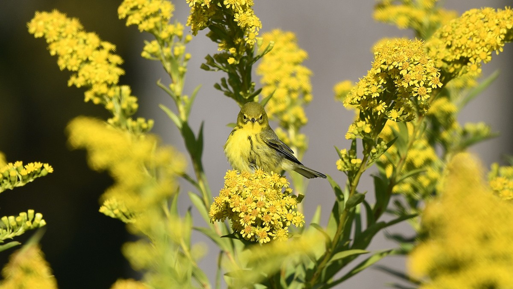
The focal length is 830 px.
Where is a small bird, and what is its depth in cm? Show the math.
Location: (261, 145)
Edges: (235, 126), (325, 177)
Size in pixels = sqrt((325 - 235)^2 + (177 - 126)^2) = 103 px
Real size ≈ 11.0 cm
Depth = focal length * real size / size in pixels = 830 * 11.0 / 103 = 88.6 cm
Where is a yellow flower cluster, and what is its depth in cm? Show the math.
Location: (89, 66)
Edges: (42, 12), (145, 130)
Size in pixels = sqrt((145 - 42)^2 + (130 - 12)^2) = 157 px
Real size ≈ 13.0 cm
Depth = focal length * real size / size in pixels = 830 * 13.0 / 157 = 68.7 cm
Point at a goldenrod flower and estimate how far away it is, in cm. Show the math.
Location: (286, 86)
Edges: (278, 29), (299, 158)
Size in pixels = sqrt((299 - 278)^2 + (158 - 29)^2) = 131 px
Real size ≈ 12.3 cm
Depth = focal length * real size / size in pixels = 830 * 12.3 / 131 = 77.9 cm
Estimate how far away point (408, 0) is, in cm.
88.9
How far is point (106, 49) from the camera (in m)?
0.69
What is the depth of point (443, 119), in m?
0.82
